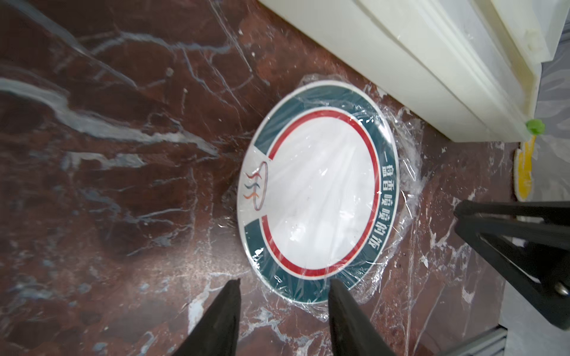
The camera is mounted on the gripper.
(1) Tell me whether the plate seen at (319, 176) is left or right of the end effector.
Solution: right
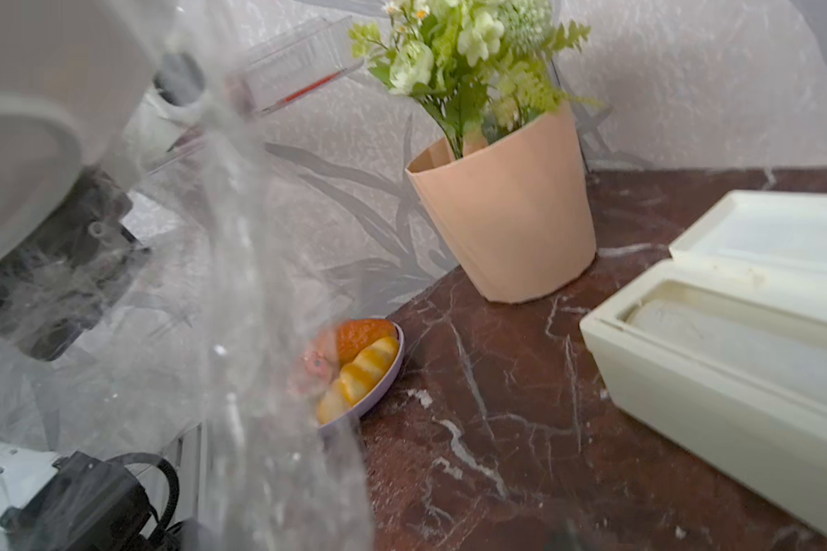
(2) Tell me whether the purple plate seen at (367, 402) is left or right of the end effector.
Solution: left
